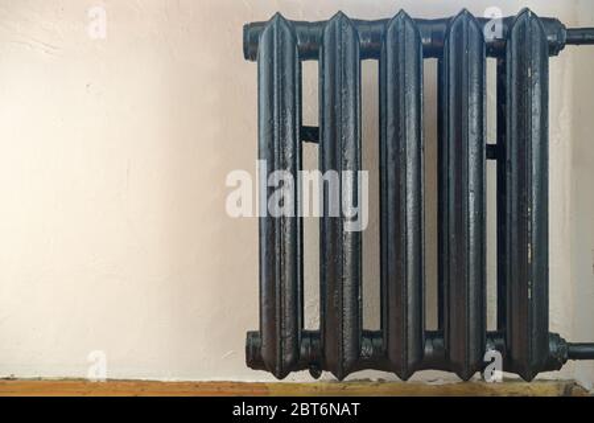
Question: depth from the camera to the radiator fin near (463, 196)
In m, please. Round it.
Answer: 1.25 metres

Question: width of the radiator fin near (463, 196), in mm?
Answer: 67 millimetres

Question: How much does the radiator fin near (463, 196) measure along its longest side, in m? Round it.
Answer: 0.58 metres

